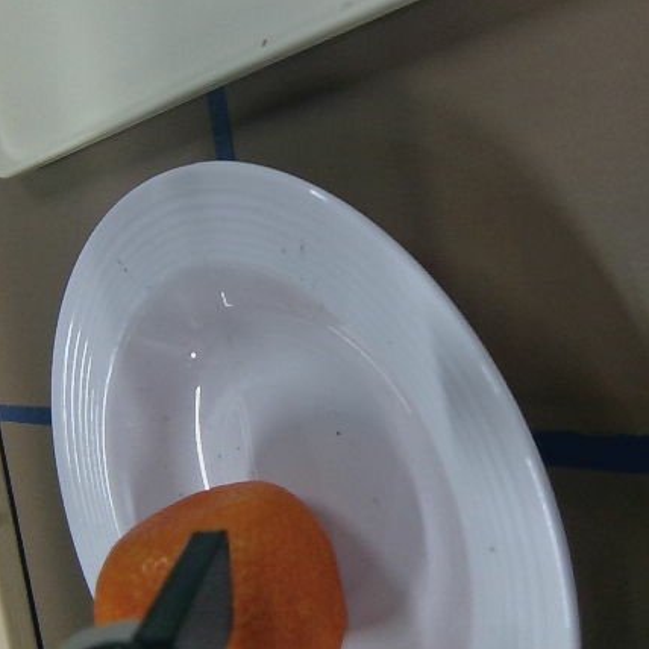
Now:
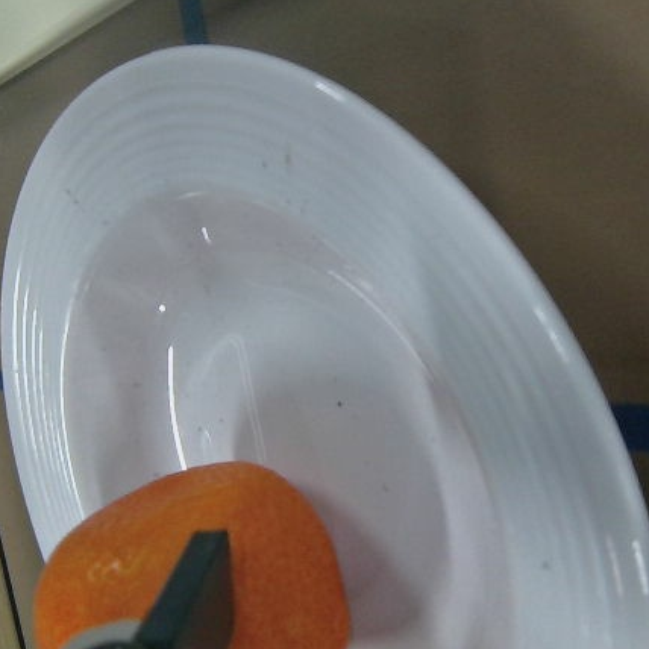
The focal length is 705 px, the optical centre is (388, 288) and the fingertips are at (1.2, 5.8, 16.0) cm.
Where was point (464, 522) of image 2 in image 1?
[437, 525]
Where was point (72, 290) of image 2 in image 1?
[116, 340]
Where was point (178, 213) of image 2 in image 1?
[208, 281]
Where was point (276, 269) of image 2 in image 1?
[287, 326]
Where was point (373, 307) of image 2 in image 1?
[365, 357]
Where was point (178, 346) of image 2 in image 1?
[203, 386]
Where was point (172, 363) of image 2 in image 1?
[198, 400]
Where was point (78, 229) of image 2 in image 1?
[125, 291]
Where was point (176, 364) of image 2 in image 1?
[202, 401]
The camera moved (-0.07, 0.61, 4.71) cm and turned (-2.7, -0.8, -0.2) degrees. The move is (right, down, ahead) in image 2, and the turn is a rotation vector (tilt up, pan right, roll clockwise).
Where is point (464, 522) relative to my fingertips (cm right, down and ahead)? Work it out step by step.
In image 1: (437, 525)
Lens distortion: small
With the camera's turn undone = (437, 525) rotated by (2.7, 0.8, 0.2) degrees = (445, 489)
Disparity in y = 489 - 522 = -33 px
Pixels from centre = 489 - 288 = 201 px
Depth = (focal length * move down - pixels from centre * move ahead) / disparity = (705 * 0.61 - 201 * 4.71) / (-33) = (430.05 - 946.71) / (-33) = -516.66 / (-33) = 15.7 cm
Right of the camera = (x - centre x) * depth / focal length = (464 - 388) * 15.7 / 705 = 1.7 cm
Down from the camera = (y - centre y) * depth / focal length = (522 - 288) * 15.7 / 705 = 5.2 cm
From the fingertips = (right, down, depth) - fingertips = (1.7, 5.2, 15.7) - (1.2, 5.8, 16.0) = (0.5, -0.6, -0.3) cm
Would closing now pinch that exact spot? yes
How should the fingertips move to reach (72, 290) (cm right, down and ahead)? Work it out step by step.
In image 1: (116, 340)
Lens distortion: small
With the camera's turn undone = (116, 340) rotated by (2.7, 0.8, 0.2) degrees = (128, 306)
Disparity in x = 128 - 72 = 56 px
Pixels from centre = 128 - 388 = -260 px
Depth = (focal length * move right - pixels from centre * move ahead) / disparity = (705 * (-0.07) - (-260) * 4.71) / 56 = (-49.35 - (-1224.6)) / 56 = 1175.25 / 56 = 21.0 cm
Right of the camera = (x - centre x) * depth / focal length = (72 - 388) * 21.0 / 705 = -9.4 cm
Down from the camera = (y - centre y) * depth / focal length = (290 - 288) * 21.0 / 705 = 0.1 cm
From the fingertips = (right, down, depth) - fingertips = (-9.4, 0.1, 21.0) - (1.2, 5.8, 16.0) = (-10.6, -5.7, 5.0) cm
Would closing now pinch that exact spot? no
